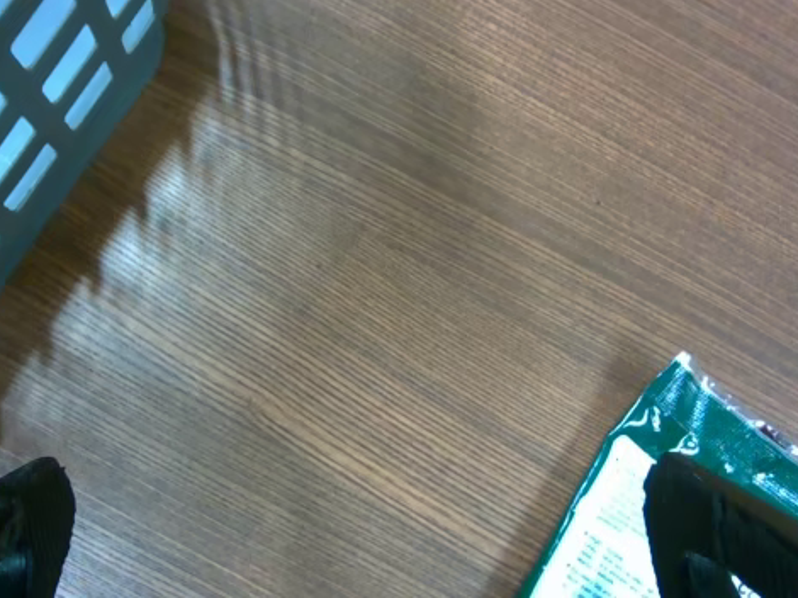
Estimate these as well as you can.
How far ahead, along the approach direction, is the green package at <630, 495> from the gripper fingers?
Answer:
About 10.6 centimetres.
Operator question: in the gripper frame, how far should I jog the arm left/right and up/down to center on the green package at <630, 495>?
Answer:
11.9 centimetres to the right; 11.2 centimetres down.
